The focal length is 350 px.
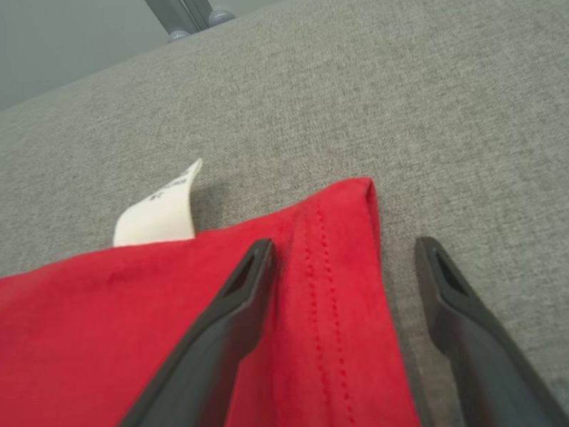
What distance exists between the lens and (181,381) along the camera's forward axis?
6.7cm

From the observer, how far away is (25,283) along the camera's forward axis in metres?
0.133

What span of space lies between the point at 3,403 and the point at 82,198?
79 millimetres

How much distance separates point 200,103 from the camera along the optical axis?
0.172 meters

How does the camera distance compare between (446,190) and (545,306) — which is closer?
(545,306)

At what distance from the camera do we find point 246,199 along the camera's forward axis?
129mm

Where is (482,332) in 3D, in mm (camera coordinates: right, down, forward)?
(40, 24, 66)

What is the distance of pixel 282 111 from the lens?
5.85 inches

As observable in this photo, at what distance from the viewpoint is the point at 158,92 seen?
0.629ft

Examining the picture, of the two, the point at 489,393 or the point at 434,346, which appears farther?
the point at 434,346

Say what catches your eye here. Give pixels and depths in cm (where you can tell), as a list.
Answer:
- red hem (339, 335)
- white label (159, 213): 12.3 cm

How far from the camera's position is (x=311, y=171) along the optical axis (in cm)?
12.6

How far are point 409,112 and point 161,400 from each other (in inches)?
4.54

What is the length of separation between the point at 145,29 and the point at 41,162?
372 millimetres

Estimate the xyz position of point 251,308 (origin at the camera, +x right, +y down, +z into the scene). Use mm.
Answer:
(-7, 22, 84)

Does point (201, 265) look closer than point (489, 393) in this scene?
No

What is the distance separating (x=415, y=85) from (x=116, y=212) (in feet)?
0.416

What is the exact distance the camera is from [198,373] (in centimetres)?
6.9
